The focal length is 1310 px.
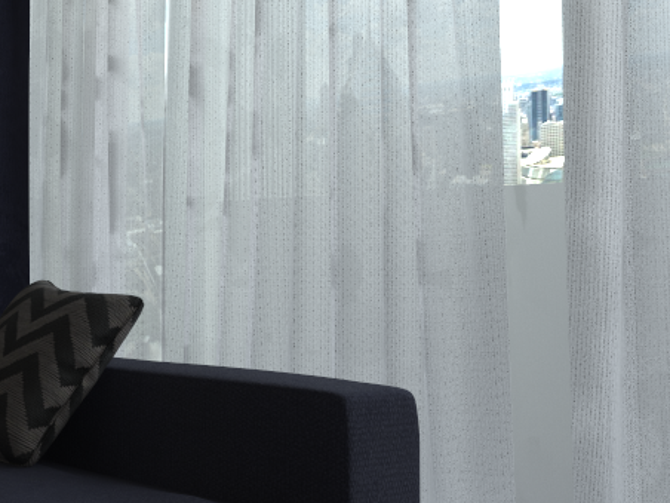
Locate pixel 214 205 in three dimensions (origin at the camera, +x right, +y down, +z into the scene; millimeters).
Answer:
(-308, -117, 3339)

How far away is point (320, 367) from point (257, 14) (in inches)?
33.9

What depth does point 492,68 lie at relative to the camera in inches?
107

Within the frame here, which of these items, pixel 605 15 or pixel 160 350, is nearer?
pixel 605 15

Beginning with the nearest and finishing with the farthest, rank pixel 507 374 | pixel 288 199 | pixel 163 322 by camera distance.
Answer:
pixel 507 374 → pixel 288 199 → pixel 163 322

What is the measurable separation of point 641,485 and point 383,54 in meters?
1.06

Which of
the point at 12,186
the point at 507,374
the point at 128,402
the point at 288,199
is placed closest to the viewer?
the point at 128,402

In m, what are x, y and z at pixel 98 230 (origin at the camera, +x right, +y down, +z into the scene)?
(-0.67, -0.06, 3.66)

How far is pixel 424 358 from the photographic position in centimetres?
279

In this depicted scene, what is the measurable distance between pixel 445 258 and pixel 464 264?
41 mm

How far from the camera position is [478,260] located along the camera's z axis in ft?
8.99

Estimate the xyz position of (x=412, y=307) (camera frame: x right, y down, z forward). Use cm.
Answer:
(16, 12, 289)

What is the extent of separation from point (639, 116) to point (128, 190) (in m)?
1.64

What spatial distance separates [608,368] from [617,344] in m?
0.05

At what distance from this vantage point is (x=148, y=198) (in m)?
3.51

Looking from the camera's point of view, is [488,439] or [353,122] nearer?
[488,439]

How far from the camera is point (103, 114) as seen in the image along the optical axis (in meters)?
3.68

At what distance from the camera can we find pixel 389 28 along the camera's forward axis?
9.52ft

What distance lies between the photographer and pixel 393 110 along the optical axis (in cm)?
290

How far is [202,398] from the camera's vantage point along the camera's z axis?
2.33 metres

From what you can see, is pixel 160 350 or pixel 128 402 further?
pixel 160 350

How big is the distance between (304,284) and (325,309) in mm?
75

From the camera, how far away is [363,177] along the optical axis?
2.98m
